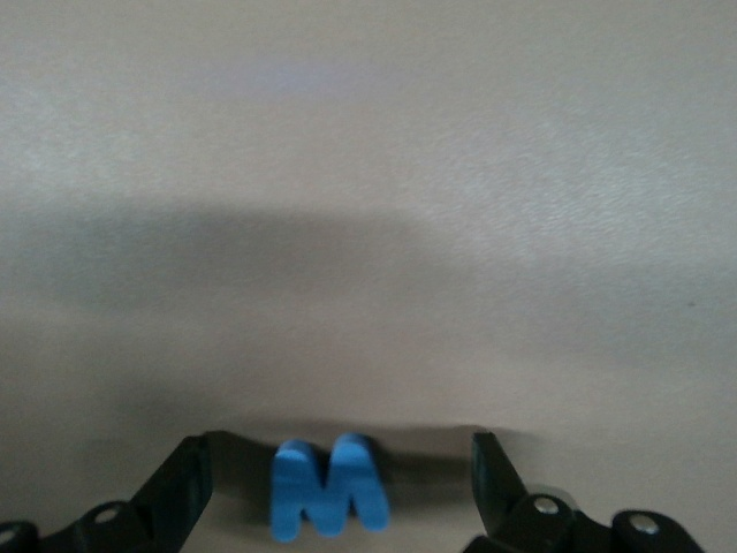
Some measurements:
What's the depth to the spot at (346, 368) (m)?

0.144 metres

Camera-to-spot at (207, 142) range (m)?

0.137 metres

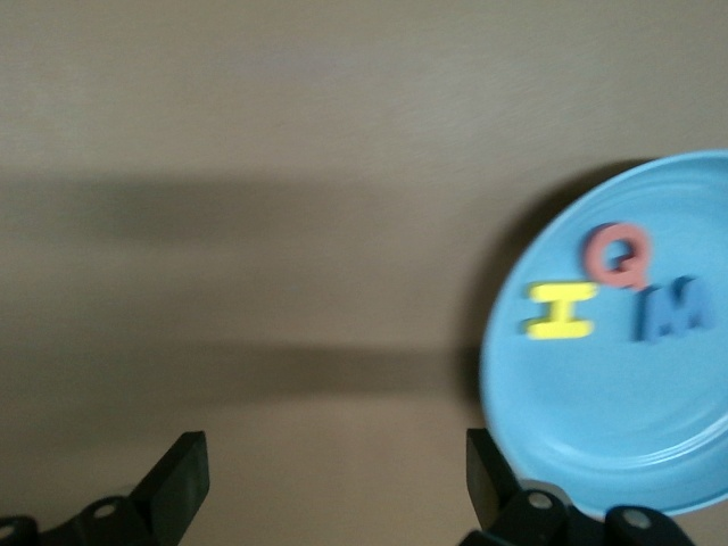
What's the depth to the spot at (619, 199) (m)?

0.208 metres

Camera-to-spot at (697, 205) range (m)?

0.213 metres

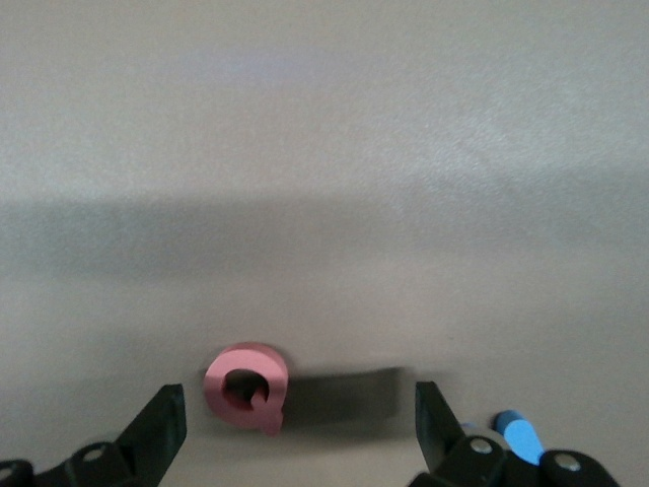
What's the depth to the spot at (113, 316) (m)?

0.153 metres

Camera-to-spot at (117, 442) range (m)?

0.113 metres

